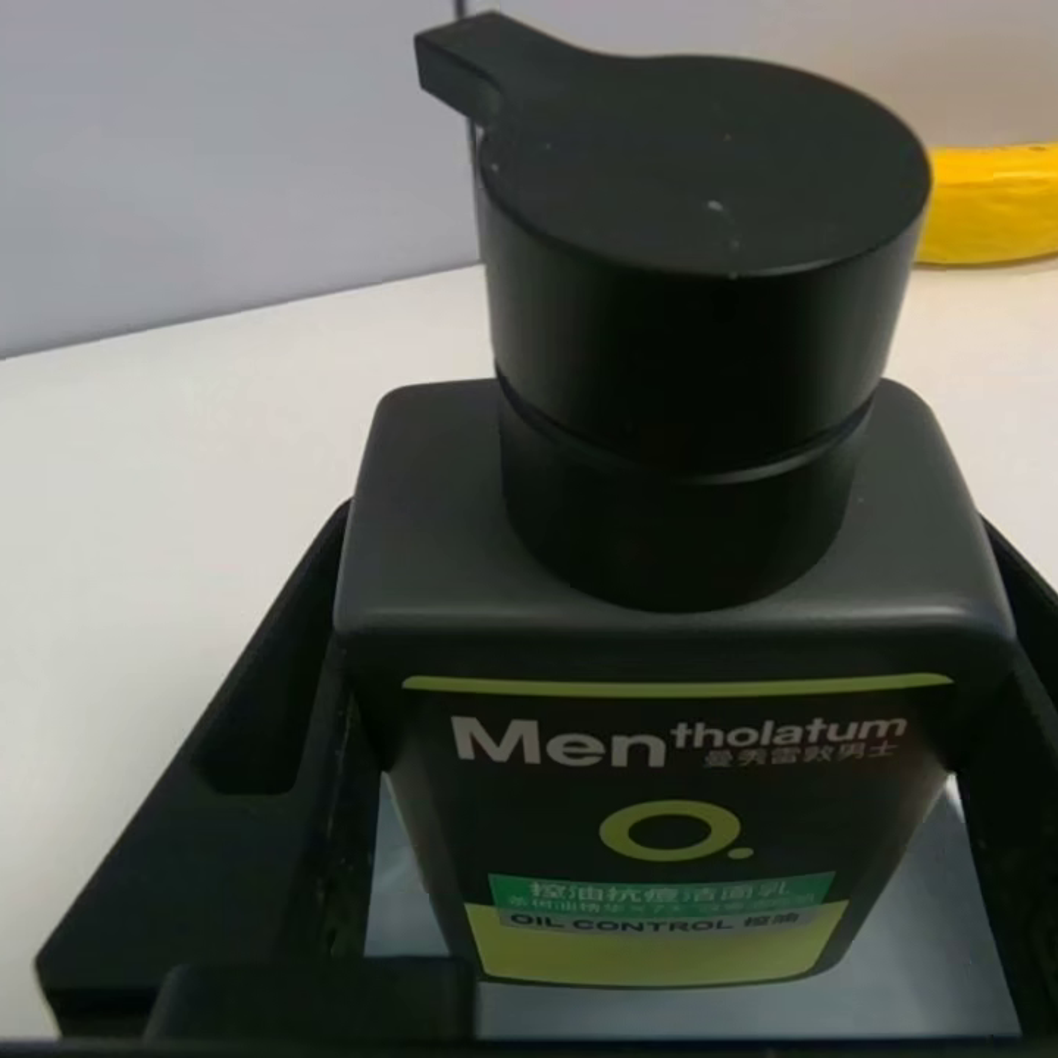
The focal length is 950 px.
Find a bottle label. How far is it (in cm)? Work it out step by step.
Position in the image: (670, 817)
Edge pixels: (415, 832), (912, 829)
Span in the image = sqrt((912 - 415)**2 + (832 - 829)**2) = 497 px
True span ~ 5.7 cm
Depth = focal length * true span / span in the image = 950 * 5.7 / 497 = 10.9 cm
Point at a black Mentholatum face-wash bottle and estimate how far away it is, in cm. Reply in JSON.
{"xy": [678, 626], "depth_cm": 8.4}
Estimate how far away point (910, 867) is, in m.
0.196
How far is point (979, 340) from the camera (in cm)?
33.3
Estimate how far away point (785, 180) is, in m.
0.067
